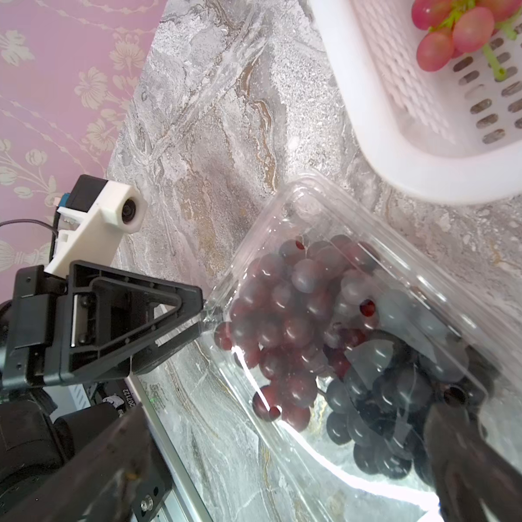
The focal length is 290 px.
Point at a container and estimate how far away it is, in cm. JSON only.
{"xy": [262, 325], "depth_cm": 17.6}
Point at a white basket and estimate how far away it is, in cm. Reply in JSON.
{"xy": [462, 136], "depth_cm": 17.9}
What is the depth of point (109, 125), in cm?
46.1
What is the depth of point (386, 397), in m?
0.14
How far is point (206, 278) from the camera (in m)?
0.30
